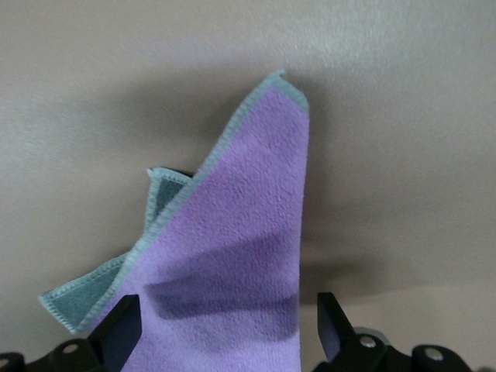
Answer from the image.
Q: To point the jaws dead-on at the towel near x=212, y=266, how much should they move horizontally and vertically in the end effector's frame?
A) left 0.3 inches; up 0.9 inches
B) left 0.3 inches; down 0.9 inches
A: A
